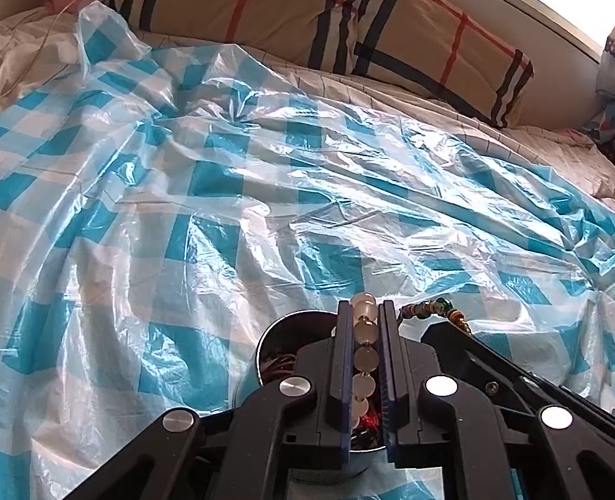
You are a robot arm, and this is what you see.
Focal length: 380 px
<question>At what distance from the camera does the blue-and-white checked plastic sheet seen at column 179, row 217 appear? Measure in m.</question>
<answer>0.311 m</answer>
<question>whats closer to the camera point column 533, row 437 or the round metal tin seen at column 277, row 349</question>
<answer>point column 533, row 437</answer>
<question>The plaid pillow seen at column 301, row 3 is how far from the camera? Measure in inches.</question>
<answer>29.4 in</answer>
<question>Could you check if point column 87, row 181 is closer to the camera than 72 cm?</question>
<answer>yes</answer>
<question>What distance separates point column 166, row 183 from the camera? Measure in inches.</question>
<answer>14.6 in</answer>
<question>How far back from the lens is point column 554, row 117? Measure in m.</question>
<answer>1.091 m</answer>
